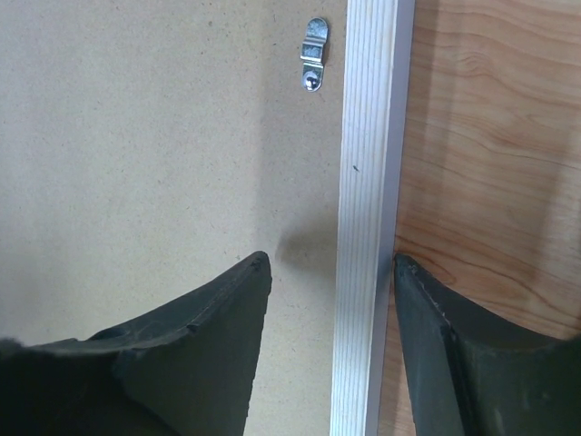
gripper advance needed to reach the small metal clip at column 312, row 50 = 43 millimetres
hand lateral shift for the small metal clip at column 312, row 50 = 6 millimetres to the left
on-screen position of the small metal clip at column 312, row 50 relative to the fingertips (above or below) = above
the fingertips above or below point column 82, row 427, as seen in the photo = above
